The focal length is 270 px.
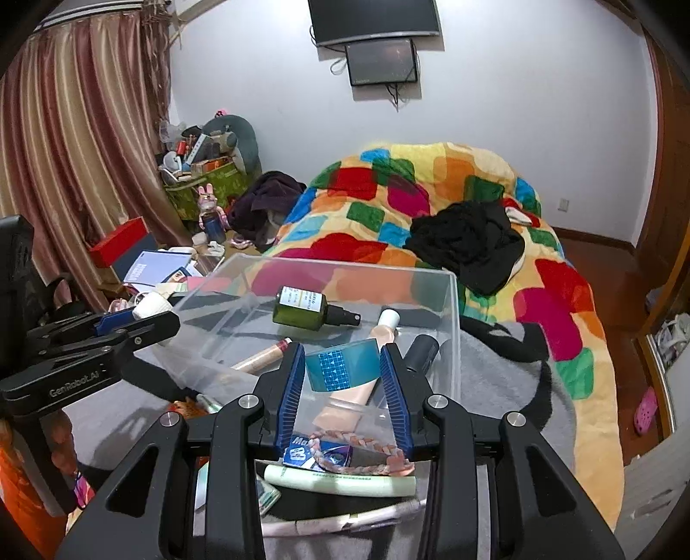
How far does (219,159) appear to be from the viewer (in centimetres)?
155.8

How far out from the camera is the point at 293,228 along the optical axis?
77.5cm

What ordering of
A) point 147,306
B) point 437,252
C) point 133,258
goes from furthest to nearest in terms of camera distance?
point 133,258
point 437,252
point 147,306

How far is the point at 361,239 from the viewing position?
0.653 metres

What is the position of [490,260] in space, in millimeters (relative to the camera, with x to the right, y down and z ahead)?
(360, -59, 560)

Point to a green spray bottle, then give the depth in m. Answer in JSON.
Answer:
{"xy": [301, 308], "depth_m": 0.269}

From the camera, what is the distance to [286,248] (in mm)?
599

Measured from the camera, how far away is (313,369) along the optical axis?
0.119m

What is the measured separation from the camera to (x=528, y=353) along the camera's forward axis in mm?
213

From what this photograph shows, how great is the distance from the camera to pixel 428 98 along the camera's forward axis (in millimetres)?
1232

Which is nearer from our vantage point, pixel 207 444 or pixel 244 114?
pixel 207 444

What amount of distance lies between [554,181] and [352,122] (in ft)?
4.691

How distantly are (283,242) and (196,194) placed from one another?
1336mm

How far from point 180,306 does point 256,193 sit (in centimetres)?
88.0

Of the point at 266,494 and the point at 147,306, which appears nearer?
the point at 266,494

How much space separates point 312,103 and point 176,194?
3.789 ft

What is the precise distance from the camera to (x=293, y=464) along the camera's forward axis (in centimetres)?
16.5

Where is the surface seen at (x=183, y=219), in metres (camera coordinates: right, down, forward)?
(-1.183, -0.509, 1.740)
